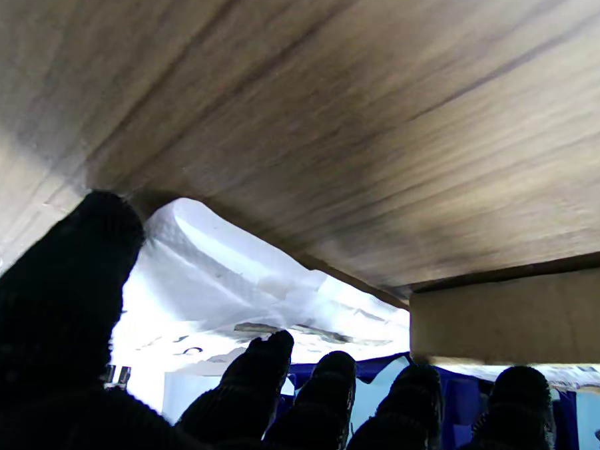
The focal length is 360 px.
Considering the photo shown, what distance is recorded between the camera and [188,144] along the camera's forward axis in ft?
0.282

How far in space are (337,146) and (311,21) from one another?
3.0cm

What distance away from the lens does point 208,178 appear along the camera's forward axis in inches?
3.84

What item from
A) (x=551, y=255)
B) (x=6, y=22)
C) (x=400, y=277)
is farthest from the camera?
(x=400, y=277)

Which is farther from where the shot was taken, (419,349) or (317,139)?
(419,349)

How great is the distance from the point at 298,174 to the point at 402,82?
1.43 inches

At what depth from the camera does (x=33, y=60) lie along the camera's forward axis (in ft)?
0.220

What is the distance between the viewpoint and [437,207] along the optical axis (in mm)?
101

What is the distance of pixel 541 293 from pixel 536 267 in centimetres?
1.1

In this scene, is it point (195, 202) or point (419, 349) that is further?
point (419, 349)

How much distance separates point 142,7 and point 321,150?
0.043 m

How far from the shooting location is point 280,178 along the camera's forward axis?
9.5 cm

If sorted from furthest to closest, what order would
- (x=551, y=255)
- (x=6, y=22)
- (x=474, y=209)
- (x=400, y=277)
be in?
(x=400, y=277) → (x=551, y=255) → (x=474, y=209) → (x=6, y=22)

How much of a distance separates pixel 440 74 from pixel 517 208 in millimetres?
55

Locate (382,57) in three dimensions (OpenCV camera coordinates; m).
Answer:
(0.014, -0.028, 0.060)

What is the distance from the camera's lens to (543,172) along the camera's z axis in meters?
0.084

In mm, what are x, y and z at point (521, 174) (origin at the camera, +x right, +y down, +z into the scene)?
(52, -12, 85)

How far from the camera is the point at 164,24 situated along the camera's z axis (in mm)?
59

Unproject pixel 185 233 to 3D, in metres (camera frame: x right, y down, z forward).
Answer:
(-0.031, 0.002, 0.101)

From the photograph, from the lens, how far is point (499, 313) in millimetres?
143

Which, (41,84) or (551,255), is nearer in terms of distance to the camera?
(41,84)

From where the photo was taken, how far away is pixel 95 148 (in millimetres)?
90

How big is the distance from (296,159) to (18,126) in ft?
0.214
